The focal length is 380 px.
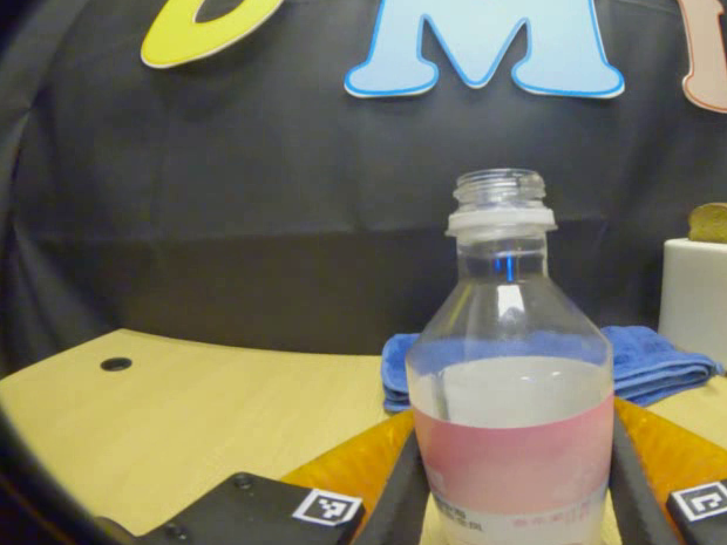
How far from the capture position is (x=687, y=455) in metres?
0.06

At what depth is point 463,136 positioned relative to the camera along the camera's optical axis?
0.40 meters

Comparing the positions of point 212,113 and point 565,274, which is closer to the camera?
point 565,274

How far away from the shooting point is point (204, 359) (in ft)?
1.65

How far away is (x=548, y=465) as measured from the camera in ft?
0.25

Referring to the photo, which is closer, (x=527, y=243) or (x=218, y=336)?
(x=527, y=243)

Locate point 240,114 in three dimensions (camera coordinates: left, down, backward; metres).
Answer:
(0.192, -0.234, -0.467)

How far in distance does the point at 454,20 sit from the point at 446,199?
282 mm

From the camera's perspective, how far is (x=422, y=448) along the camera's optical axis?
0.10 metres

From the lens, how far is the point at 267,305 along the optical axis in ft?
1.65

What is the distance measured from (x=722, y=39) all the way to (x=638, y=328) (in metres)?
0.59

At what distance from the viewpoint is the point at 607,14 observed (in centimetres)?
32.8

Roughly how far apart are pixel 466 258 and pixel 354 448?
78mm

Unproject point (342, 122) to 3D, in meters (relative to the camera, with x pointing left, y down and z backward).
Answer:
(0.038, -0.205, -0.434)

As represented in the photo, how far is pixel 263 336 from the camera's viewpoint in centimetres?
51.9

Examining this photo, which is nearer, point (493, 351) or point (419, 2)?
point (493, 351)

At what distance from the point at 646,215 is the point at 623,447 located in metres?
0.42
